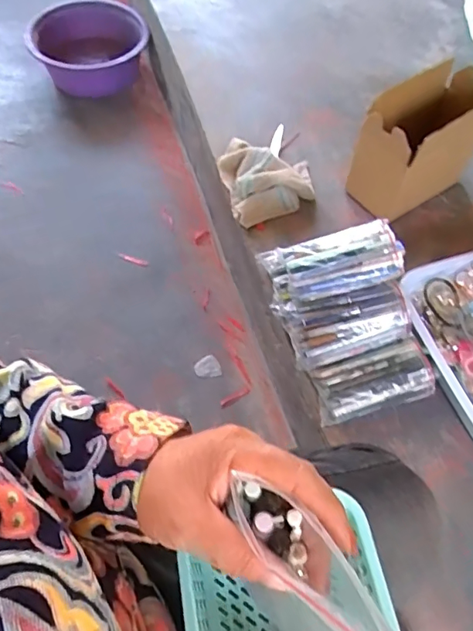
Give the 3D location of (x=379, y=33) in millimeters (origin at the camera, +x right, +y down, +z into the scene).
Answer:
(364, -715, 1283)

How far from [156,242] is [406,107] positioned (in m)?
0.525

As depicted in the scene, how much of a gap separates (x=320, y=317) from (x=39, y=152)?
2.843ft

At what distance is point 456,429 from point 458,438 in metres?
0.012

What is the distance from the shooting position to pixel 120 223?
1048 mm

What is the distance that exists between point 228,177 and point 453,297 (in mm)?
431

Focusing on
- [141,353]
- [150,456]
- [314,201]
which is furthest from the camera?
[141,353]

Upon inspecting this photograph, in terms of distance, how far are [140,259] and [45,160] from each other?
0.388 meters

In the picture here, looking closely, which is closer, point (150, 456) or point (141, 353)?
point (150, 456)

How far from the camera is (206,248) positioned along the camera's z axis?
41.13 inches

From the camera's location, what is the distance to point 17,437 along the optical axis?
0.281m

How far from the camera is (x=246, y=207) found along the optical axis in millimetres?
847

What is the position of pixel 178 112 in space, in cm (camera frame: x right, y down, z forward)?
(-13.4, -46.4, 115.7)

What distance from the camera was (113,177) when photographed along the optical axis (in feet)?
3.710

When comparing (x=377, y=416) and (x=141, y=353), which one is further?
(x=141, y=353)

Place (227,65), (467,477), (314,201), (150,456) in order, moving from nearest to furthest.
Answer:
(150,456), (467,477), (314,201), (227,65)

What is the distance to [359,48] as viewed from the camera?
50.97 inches

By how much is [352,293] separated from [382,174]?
0.226m

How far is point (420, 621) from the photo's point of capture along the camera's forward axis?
0.553 m

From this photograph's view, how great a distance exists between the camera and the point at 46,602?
0.196 meters

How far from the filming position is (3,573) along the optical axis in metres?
0.192

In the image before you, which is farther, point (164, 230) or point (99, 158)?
point (99, 158)

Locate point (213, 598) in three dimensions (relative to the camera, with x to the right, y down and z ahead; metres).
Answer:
(-0.016, 0.198, 0.354)
